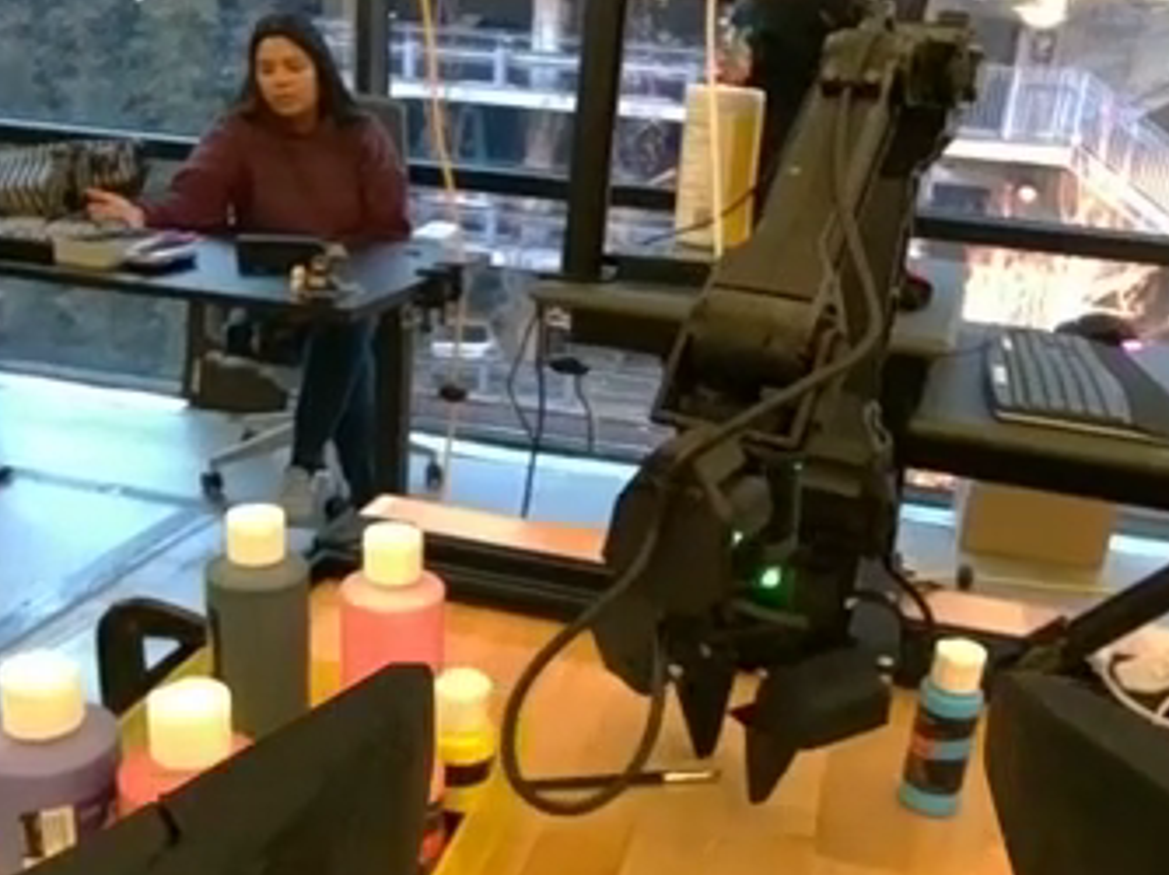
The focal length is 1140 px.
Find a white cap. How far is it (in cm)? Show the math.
Location: (43, 687)
Edge pixels: (40, 652), (40, 740)
Size in the image = 740 - 652 = 88 px
True size ≈ 3.0 cm
Depth = focal length * true size / size in the image = 1140 * 3.0 / 88 = 38.9 cm
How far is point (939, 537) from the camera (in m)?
3.170
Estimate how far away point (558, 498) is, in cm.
319.5
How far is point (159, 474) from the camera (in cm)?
334.6
